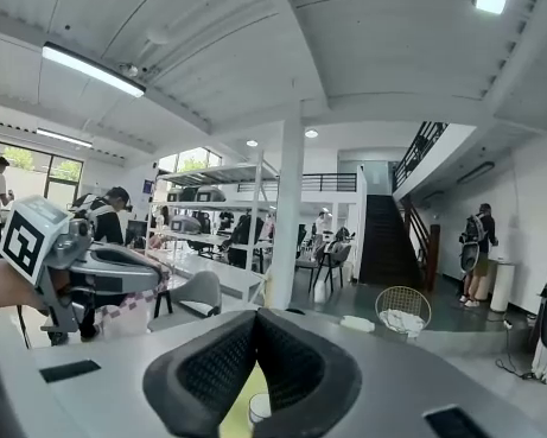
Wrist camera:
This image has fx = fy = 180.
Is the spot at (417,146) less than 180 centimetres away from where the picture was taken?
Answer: Nope.
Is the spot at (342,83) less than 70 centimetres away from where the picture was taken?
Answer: Nope.
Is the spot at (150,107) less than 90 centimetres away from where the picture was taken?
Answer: Nope.
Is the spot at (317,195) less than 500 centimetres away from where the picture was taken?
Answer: Nope.
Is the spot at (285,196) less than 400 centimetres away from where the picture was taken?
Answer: Yep.
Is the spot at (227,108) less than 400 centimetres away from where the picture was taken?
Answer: Yep.
